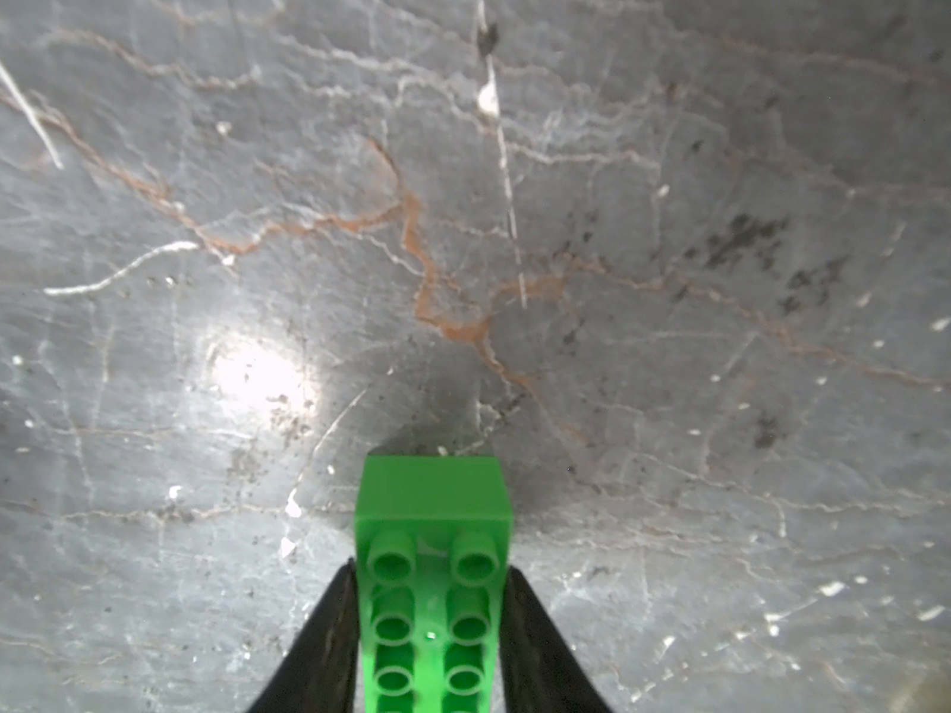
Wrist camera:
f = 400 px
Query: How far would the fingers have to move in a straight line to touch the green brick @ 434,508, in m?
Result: 0.027 m.
